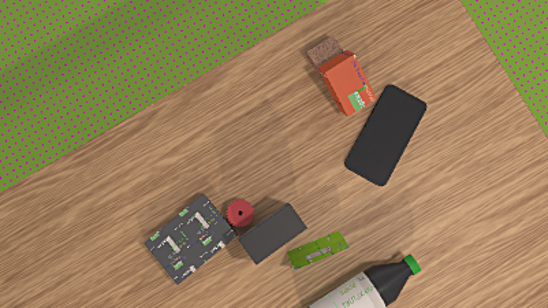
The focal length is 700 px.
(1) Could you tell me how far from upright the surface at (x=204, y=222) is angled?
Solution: Roughly 90 deg
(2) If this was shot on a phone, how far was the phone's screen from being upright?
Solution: Roughly 86 deg
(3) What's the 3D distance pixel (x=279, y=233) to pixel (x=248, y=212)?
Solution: Roughly 3 inches
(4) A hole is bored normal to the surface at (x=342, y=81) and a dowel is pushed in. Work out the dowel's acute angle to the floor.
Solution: Roughly 64 deg
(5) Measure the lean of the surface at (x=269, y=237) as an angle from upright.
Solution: Roughly 90 deg
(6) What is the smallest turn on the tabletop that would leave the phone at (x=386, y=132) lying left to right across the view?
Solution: Roughly 61 deg
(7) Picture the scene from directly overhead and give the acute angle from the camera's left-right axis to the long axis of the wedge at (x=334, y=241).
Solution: Roughly 22 deg
